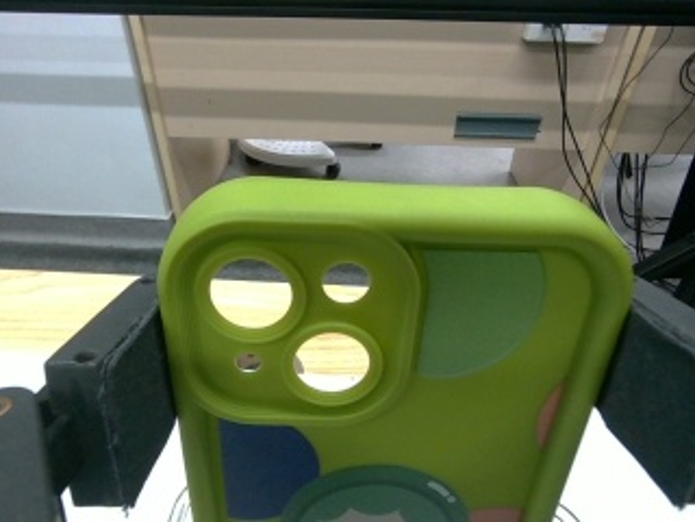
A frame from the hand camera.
Q: How far is it from the surface at (389, 42) over to the surface at (59, 57)?
A: 813 millimeters
Q: In this image, which is closer: the surface at (224, 370) or the surface at (476, 59)?
A: the surface at (224, 370)
Q: What distance is the surface at (389, 42) from the camera at?
A: 1106 millimeters
Q: Is the separation between the surface at (59, 57) and the camera under 600 millimeters? (yes/no)
A: no
Q: i need the depth for the surface at (14, 151)
A: 1300 millimeters
